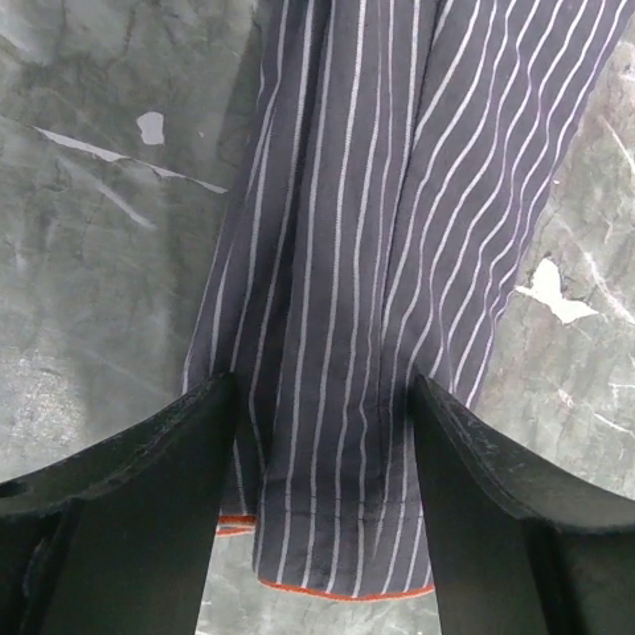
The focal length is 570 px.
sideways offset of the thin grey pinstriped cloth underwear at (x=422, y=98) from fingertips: right: 2.4cm
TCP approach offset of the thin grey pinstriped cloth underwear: 4.5cm
